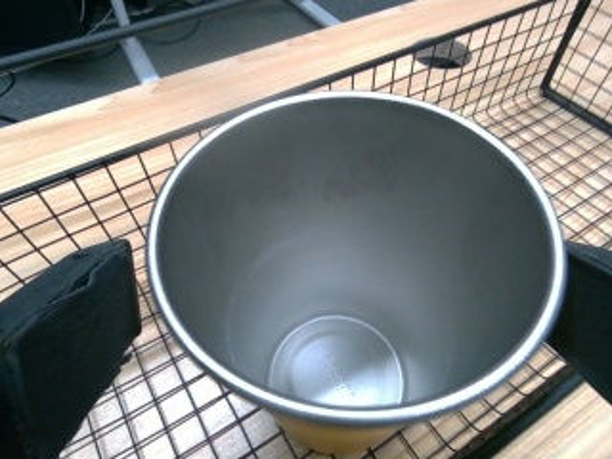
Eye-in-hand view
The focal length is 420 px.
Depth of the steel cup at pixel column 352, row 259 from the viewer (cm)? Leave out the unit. 15.9
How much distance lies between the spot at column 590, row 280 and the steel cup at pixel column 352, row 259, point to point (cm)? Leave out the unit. 9.1
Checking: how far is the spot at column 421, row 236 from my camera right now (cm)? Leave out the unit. 13.4
